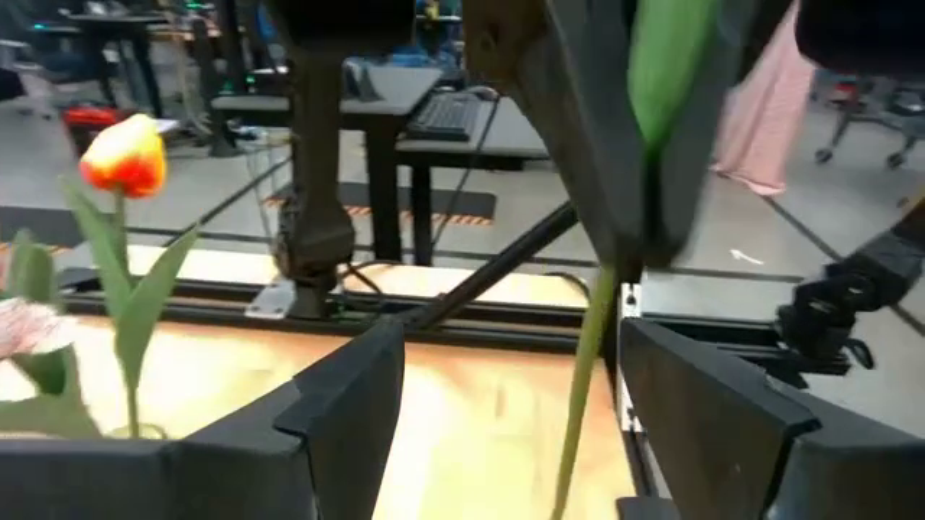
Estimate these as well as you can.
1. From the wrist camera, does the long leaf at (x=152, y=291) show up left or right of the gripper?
left
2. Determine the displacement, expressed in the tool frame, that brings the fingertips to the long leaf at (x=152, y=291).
left 8.1 inches / down 2.3 inches / forward 6.6 inches
